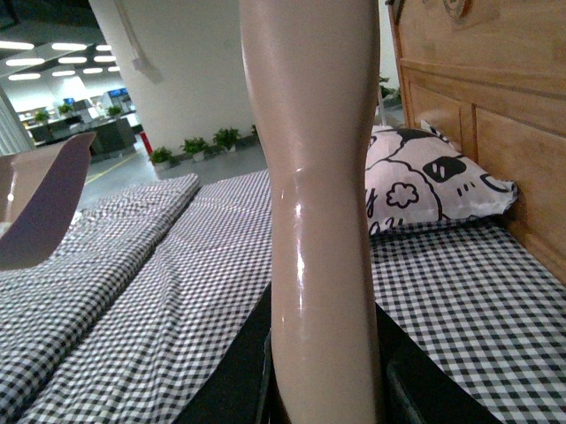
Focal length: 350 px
1. In three-dimensional space, how far apart are the point at [326, 280] and the point at [364, 135]? Use mm. Roughly is fine.
About 39mm
2. Which lies at a shorter distance from the camera: the point at [263, 220] or the point at [525, 59]?
The point at [525, 59]
3. Compared to the point at [455, 391], how much farther from the lens is the point at [364, 135]? Use mm. Roughly is fine.
About 27mm
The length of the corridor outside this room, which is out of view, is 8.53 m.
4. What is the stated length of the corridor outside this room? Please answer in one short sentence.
The stated length of the corridor is 8.53 m.
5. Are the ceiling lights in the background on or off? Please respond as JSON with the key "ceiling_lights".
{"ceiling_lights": "on"}
6. Which is the far one, the point at [199, 344] or the point at [326, 280]?
The point at [199, 344]
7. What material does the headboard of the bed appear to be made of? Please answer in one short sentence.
The headboard appears to be made of wood.
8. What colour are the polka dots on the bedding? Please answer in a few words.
The bedding is checked, not polka-dotted.
